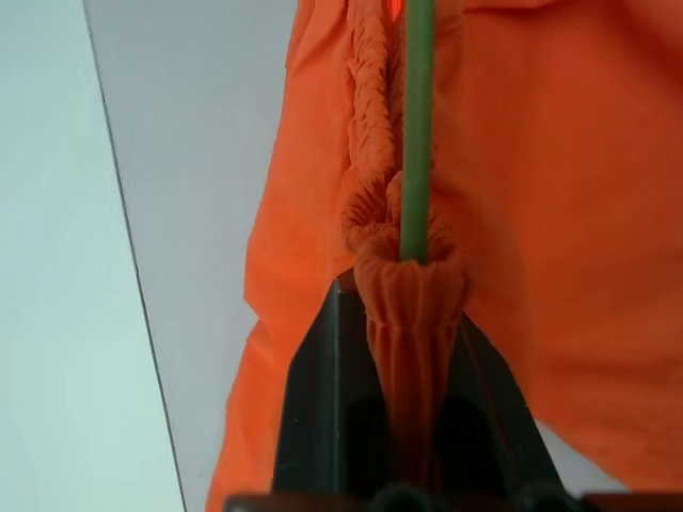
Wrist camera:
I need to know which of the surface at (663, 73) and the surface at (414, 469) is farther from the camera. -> The surface at (663, 73)
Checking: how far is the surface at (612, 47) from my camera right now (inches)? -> 7.3 inches
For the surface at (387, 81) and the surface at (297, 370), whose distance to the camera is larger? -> The surface at (387, 81)
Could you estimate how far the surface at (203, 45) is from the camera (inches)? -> 11.5 inches
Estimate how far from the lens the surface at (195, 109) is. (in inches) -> 11.4 inches
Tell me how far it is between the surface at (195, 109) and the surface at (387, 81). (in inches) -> 9.1 inches
